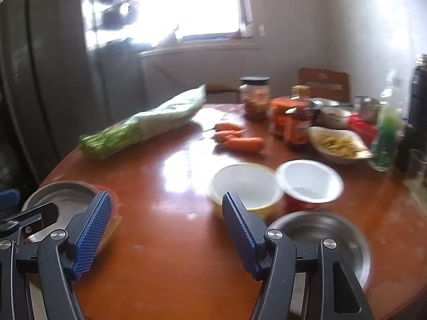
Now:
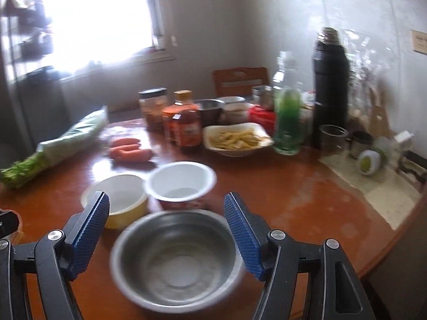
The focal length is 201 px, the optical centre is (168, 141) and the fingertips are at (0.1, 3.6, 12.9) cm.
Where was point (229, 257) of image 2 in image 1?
[352, 263]
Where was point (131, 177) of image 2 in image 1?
[254, 169]
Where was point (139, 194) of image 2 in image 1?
[272, 189]
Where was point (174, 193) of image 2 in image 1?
[302, 192]
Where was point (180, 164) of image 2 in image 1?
[304, 162]
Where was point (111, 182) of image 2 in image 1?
[231, 171]
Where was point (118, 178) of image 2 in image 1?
[239, 168]
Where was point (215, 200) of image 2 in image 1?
[334, 206]
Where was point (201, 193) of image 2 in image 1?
[332, 197]
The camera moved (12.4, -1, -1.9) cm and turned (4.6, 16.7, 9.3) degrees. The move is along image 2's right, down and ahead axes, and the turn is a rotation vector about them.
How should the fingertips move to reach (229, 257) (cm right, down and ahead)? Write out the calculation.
Match in image 1: (352, 263)
Lens distortion: too large to triangulate
Depth by eye ≈ 19.5 cm
Right of the camera ≈ 6.9 cm
Down from the camera ≈ 13.2 cm
From the fingertips = (right, down, depth) − fingertips = (6.9, 13.2, 19.5) − (0.1, 3.6, 12.9) = (6.8, 9.6, 6.6) cm
Between the fingers? no
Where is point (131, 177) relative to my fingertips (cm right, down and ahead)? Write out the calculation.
Match in image 1: (254, 169)
Lens distortion: too large to triangulate
Depth by eye ≈ 34.9 cm
Right of the camera ≈ -6.6 cm
Down from the camera ≈ 6.4 cm
From the fingertips = (right, down, depth) − fingertips = (-6.6, 6.4, 34.9) − (0.1, 3.6, 12.9) = (-6.7, 2.8, 22.0) cm
Between the fingers? no
